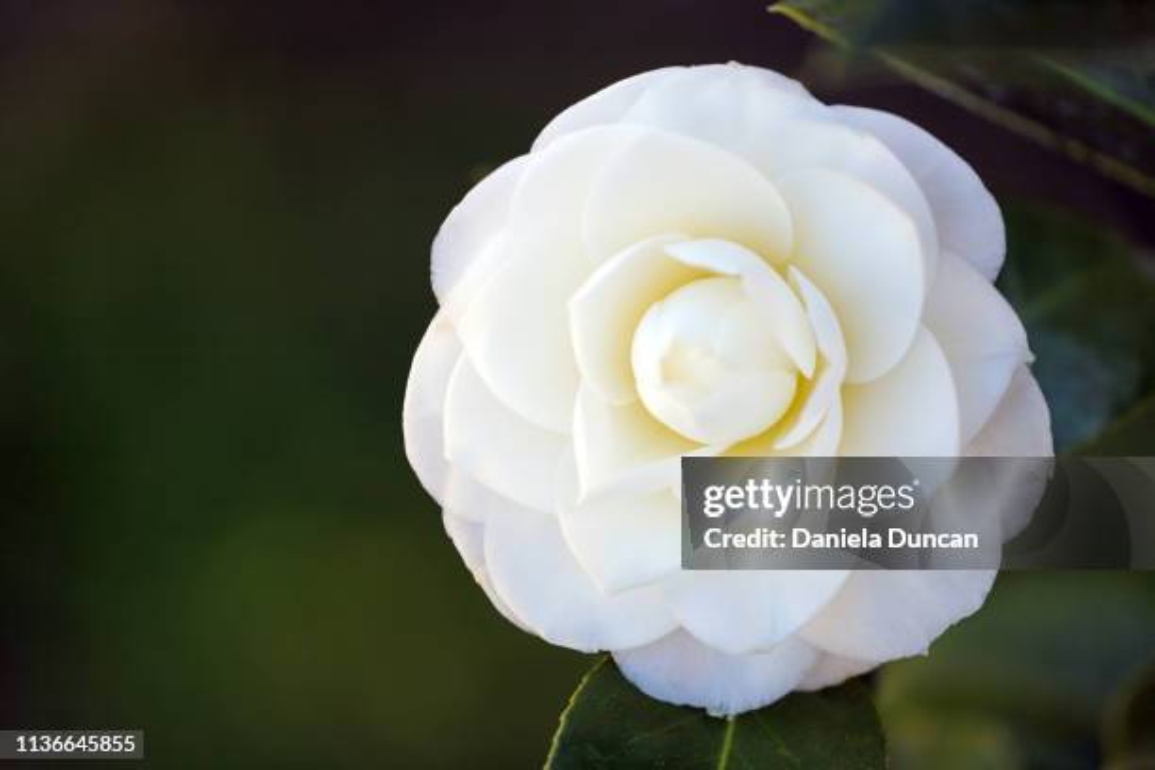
[request] the depth at the white petal at (859, 265)?
[a] 1.200 m
[b] 0.576 m
[c] 0.277 m
[reply] [c] 0.277 m
[request] I need the actual distance from the white petal at (859, 265) to the cream colored center petal at (712, 363), not the on-screen one.
[reply] 0.024 m.
[request] For this image, determine the depth of the point at (765, 516).
[a] 0.532 m
[b] 0.285 m
[reply] [b] 0.285 m
[request] Please report how much more distance separates the camera from the point at (1067, 65) than from the cream colored center petal at (712, 363).
[a] 0.062 m
[b] 0.087 m
[c] 0.122 m
[reply] [a] 0.062 m
